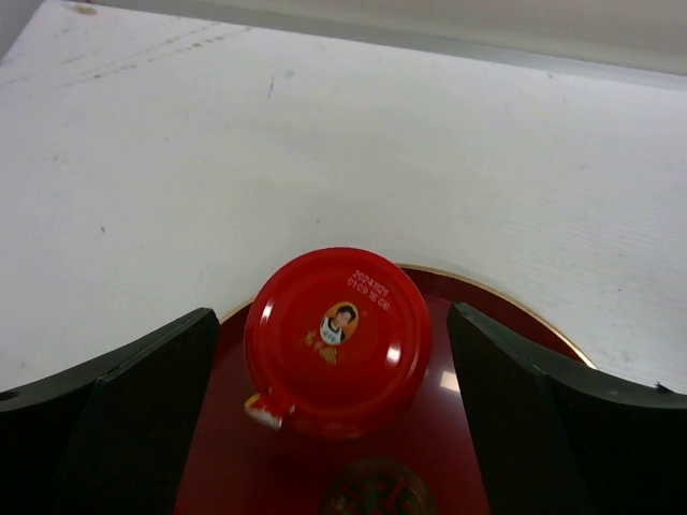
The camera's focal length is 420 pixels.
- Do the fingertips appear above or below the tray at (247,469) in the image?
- above
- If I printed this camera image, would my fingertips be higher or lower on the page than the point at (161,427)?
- higher
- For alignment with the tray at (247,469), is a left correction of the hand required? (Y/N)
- Y
